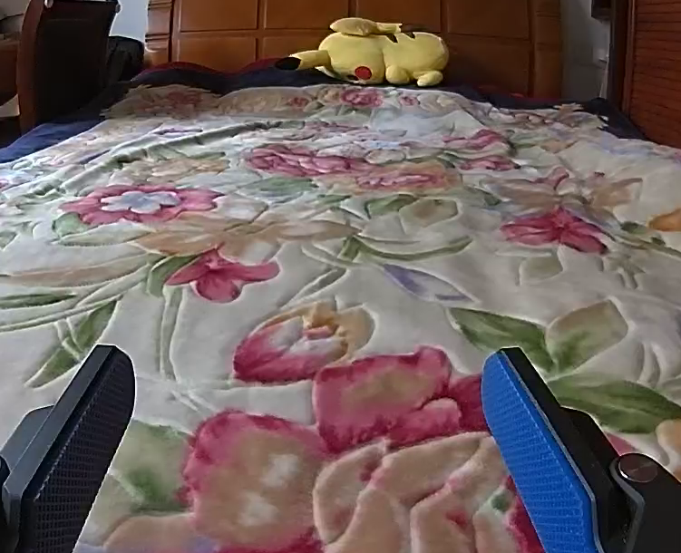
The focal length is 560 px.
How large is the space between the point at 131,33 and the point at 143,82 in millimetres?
468

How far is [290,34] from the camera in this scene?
5.883 ft

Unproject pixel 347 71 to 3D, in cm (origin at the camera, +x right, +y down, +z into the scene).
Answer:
(2.6, -62.1, 161.8)

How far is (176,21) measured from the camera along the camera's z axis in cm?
180.0

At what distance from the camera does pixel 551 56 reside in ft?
5.889

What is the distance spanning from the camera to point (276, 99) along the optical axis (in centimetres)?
150.4

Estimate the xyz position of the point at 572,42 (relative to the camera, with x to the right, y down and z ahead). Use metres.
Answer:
(0.880, -0.845, 1.820)

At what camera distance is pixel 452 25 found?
1.757 meters

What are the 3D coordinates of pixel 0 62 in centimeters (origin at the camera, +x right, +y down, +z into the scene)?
(-121.7, -73.8, 161.9)

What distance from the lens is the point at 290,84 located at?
5.253 feet

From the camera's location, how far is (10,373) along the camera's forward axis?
333 millimetres

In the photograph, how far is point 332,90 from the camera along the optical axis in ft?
5.081

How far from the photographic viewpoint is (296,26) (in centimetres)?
178.6

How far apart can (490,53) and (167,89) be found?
43.03 inches
